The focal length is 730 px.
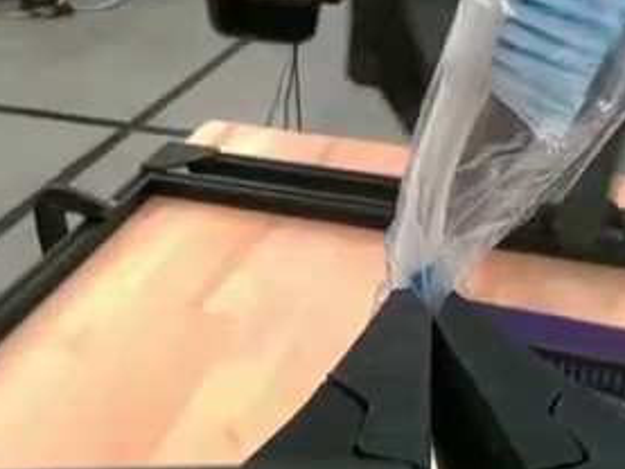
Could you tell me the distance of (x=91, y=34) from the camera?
3.795 m

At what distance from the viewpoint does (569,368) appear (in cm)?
45.3

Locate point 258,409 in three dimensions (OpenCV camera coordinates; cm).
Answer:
(-3.5, 11.5, 49.4)

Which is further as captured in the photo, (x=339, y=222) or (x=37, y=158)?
(x=37, y=158)

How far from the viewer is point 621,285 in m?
0.597

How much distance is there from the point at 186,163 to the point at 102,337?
24.5 cm

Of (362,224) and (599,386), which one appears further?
(362,224)

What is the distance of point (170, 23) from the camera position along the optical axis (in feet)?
12.951

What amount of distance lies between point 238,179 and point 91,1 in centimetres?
401.7

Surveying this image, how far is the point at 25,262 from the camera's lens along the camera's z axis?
208.9cm

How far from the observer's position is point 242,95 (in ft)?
10.153

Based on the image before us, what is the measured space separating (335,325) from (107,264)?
0.208 meters

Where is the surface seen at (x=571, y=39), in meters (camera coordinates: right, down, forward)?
(0.040, -0.030, 0.110)

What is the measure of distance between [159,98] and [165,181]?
248.0cm

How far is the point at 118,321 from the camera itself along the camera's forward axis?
56.9 cm

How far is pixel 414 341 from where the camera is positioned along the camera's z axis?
0.286ft

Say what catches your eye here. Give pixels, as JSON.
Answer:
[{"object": "clear plastic sleeve", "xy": [549, 12]}]

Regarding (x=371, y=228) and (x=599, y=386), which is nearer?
(x=599, y=386)
